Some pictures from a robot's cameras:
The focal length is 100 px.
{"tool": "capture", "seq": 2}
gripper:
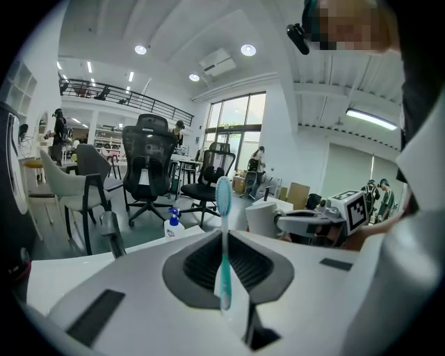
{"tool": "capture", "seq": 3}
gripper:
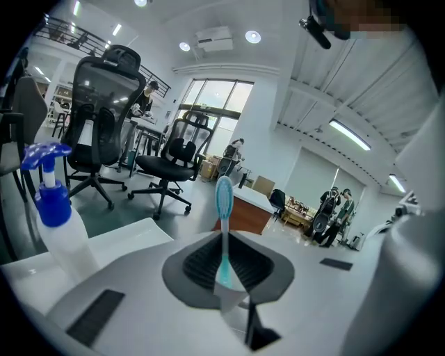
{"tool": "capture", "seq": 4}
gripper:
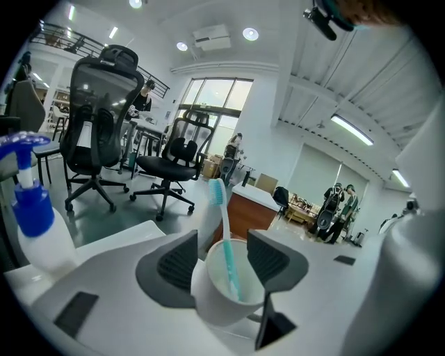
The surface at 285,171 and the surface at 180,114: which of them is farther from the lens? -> the surface at 180,114
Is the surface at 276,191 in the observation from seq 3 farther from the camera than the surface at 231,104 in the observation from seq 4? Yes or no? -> no
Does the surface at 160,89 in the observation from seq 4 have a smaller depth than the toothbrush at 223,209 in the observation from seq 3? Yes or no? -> no
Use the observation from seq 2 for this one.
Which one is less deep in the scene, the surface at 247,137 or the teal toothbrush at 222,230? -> the teal toothbrush at 222,230
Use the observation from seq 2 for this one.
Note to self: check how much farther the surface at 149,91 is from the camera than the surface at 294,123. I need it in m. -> 1.27 m
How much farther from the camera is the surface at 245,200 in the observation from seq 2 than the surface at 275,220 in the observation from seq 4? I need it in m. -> 0.41 m
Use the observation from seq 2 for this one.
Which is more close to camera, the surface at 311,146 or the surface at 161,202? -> the surface at 161,202
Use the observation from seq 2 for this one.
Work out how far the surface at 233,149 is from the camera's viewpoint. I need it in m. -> 4.60 m
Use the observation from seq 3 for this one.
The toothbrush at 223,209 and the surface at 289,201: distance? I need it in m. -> 3.66 m
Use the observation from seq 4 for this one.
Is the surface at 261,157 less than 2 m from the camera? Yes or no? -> no
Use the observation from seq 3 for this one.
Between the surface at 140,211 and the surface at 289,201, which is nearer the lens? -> the surface at 140,211
